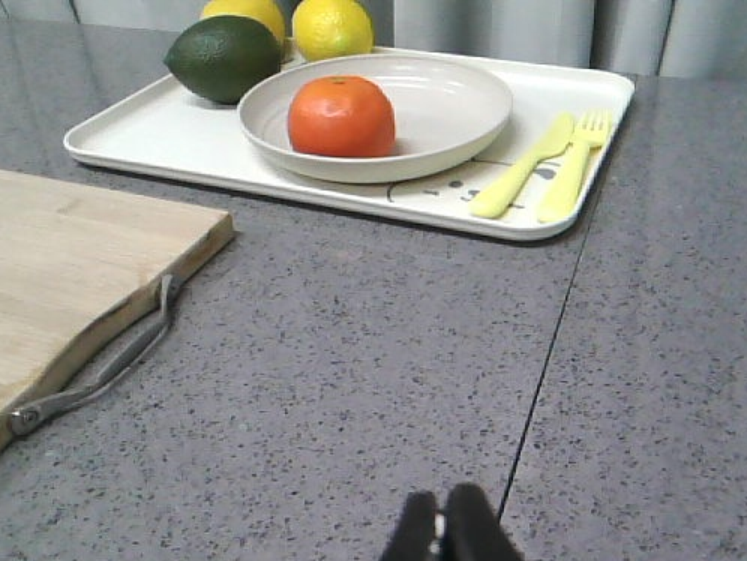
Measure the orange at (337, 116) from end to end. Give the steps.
Physical span ≈ 6.8 cm
Opposite edges: (288, 116), (393, 116)
Span in pixels = 393 - 288 = 105 px
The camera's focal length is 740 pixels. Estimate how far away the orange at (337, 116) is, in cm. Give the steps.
Distance from the camera = focal length × physical span / span in pixels = 740 × 6.8 / 105 = 47.9 cm
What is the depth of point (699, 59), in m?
0.650
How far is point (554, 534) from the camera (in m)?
0.284
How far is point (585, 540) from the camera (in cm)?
28.1
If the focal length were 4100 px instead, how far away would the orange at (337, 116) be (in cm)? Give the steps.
Distance from the camera = focal length × physical span / span in pixels = 4100 × 6.8 / 105 = 265.5 cm
